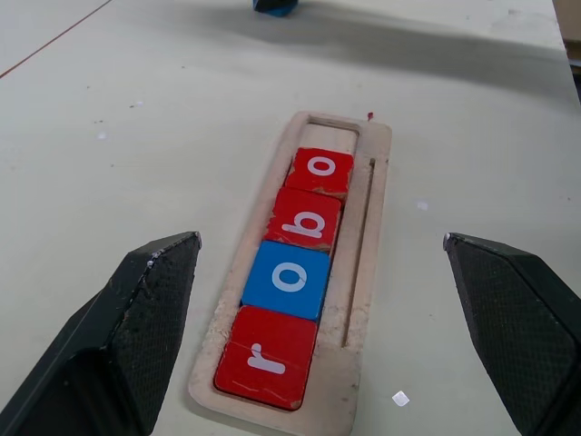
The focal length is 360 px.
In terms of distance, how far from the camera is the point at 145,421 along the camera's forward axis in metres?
0.068

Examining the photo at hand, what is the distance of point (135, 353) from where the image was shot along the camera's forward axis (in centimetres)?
6.5

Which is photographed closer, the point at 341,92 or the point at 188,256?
the point at 188,256

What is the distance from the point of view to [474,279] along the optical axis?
0.290ft

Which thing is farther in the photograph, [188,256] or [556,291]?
[188,256]

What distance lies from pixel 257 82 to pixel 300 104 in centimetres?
3.7

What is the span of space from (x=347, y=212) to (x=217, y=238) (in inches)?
2.46

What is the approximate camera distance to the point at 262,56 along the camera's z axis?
261mm

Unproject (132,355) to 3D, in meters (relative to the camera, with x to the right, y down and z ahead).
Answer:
(-0.028, 0.024, 0.064)

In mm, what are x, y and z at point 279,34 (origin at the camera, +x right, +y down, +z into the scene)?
(-9, -147, 281)

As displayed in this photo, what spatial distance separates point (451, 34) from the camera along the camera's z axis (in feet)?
0.950

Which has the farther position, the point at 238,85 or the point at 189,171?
the point at 238,85

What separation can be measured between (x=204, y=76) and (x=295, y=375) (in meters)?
0.203

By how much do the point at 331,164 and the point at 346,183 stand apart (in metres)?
0.014

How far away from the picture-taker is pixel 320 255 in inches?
5.97

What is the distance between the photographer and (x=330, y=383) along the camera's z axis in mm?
126

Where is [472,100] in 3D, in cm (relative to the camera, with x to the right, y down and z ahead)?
(12.2, -8.0, 23.6)

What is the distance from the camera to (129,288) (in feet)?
0.221

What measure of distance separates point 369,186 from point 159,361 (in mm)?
138

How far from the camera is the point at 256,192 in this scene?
0.185 metres

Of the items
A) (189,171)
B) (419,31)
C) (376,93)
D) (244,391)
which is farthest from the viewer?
(419,31)

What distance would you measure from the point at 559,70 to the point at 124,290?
33.2 centimetres

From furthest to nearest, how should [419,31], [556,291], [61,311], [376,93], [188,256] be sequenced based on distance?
[419,31], [376,93], [61,311], [188,256], [556,291]
